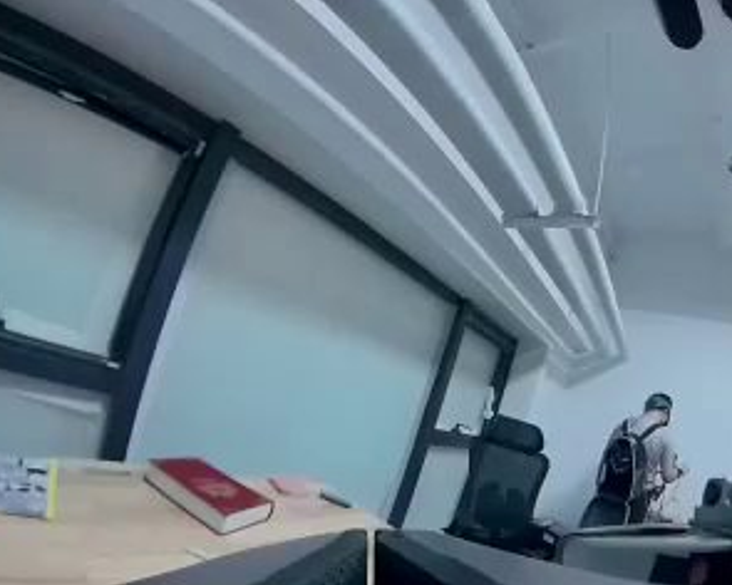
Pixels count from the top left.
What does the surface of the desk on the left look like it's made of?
Light wood or wood laminate
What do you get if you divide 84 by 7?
12
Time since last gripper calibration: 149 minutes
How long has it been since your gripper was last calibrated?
149 minutes
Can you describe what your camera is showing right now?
A tilted view of an office-like room shows a desk with a thick book on it, large windows with blinds down, an empty office chair, and someone with a backpack standing near the far wall.
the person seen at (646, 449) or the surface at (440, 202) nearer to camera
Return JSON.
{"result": "surface at (440, 202)"}
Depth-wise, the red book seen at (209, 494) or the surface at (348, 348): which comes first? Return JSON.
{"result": "red book seen at (209, 494)"}
